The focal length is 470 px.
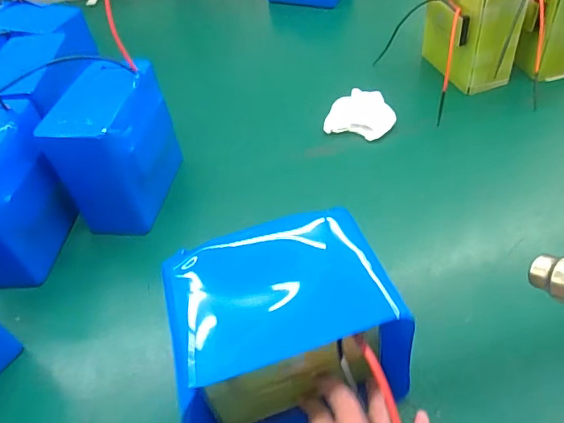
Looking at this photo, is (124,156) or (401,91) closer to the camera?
(124,156)

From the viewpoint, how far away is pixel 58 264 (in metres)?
0.542

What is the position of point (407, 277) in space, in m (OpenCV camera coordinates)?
(0.129, 0.067, 0.474)

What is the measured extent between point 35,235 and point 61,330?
102 millimetres

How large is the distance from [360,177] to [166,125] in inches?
9.82

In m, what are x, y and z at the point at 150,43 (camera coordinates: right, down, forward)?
(-0.290, -0.372, 1.063)

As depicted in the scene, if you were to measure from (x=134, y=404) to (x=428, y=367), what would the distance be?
0.258 meters

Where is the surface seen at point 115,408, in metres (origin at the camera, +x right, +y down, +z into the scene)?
(-0.144, 0.171, 0.420)

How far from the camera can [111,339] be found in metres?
0.473

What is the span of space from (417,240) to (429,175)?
11.4cm

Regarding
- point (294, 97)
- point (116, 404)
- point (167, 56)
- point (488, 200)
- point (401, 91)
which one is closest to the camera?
point (116, 404)

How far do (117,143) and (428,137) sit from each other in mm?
385

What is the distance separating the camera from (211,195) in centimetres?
59.6

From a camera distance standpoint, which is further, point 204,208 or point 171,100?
point 171,100

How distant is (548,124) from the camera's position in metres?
0.617

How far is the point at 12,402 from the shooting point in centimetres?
43.6

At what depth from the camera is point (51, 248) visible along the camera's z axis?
53.5 cm

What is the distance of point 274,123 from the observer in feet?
2.228

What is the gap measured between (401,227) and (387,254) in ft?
0.148

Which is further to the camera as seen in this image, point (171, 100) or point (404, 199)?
point (171, 100)

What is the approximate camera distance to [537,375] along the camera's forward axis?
382 millimetres

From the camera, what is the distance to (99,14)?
1.086 meters

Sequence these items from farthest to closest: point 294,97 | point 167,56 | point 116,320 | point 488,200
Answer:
point 167,56 → point 294,97 → point 488,200 → point 116,320
